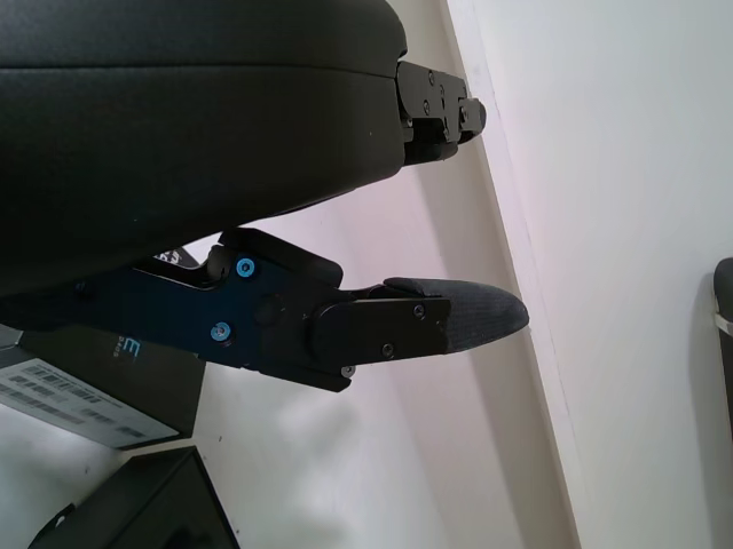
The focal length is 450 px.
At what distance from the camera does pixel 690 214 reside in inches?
19.68

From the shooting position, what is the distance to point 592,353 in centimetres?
55.9

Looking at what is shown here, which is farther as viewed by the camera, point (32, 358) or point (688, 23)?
point (688, 23)

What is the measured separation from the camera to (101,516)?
0.499 feet

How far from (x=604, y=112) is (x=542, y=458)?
0.45 m

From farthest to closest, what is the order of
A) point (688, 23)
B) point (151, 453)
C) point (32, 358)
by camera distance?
point (688, 23), point (151, 453), point (32, 358)

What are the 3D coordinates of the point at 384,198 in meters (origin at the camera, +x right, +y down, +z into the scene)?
(0.021, -0.084, 0.517)

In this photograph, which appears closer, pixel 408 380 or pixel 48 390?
pixel 48 390

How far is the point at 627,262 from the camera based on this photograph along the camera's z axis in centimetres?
52.1

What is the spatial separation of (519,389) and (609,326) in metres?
0.14

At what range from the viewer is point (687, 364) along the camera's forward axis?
55.8 cm

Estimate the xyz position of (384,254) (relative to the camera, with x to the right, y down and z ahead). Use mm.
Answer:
(22, -20, 538)

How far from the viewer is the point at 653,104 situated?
0.47 meters

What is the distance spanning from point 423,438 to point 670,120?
48.7cm

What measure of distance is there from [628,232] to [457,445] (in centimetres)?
35.5

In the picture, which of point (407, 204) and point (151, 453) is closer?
point (151, 453)

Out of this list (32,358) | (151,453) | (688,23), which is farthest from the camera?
(688,23)

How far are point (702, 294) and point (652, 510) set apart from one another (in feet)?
1.09

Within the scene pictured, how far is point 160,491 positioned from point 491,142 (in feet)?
1.34

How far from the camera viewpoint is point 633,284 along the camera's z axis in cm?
52.8

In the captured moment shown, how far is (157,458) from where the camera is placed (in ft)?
0.60

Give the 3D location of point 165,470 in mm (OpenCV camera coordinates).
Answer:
(-77, 76, 170)

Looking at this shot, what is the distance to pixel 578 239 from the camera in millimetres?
515
